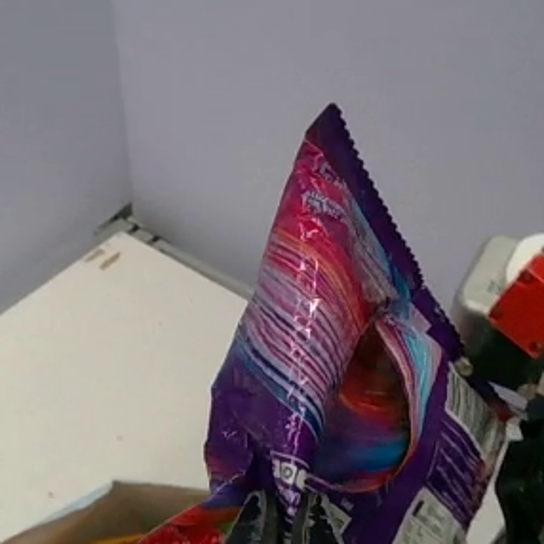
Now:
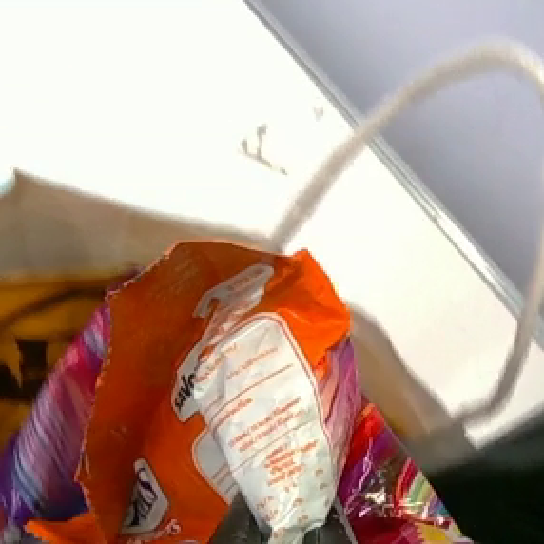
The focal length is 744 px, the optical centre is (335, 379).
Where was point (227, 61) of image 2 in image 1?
[214, 332]
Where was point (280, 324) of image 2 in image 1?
out of view
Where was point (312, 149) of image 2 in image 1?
hidden
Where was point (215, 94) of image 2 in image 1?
[213, 360]
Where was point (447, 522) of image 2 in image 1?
moved
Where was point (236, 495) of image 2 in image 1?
moved
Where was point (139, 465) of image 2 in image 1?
out of view
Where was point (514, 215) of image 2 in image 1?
hidden
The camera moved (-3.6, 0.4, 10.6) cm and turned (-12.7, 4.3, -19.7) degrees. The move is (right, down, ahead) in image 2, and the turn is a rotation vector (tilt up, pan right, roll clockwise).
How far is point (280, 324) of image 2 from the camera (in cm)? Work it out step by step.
Match in image 1: out of view, so can't triangulate
Depth by eye ≈ 12.7 cm
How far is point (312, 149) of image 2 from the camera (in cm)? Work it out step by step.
Match in image 1: hidden, so can't triangulate
Depth by eye ≈ 59.2 cm
